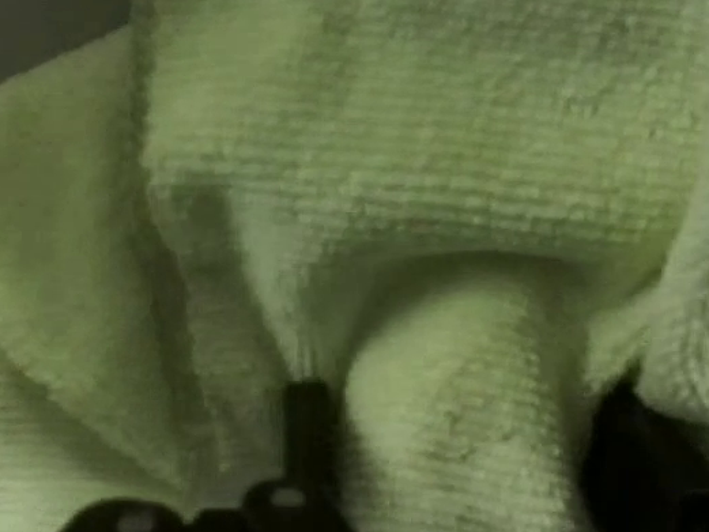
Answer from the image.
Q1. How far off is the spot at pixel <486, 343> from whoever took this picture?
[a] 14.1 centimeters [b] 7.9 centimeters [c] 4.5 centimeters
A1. a

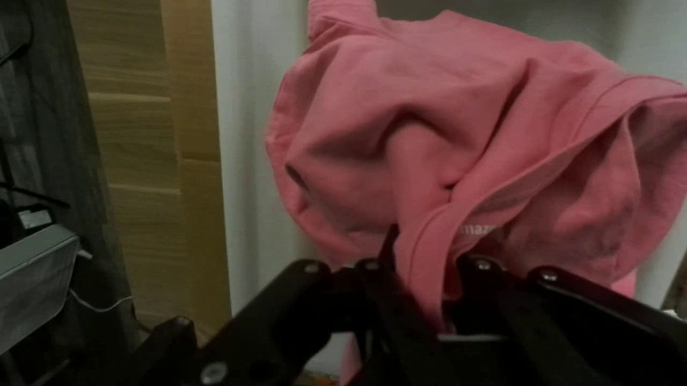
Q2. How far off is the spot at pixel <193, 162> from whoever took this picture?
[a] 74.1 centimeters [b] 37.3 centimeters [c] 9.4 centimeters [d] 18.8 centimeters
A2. b

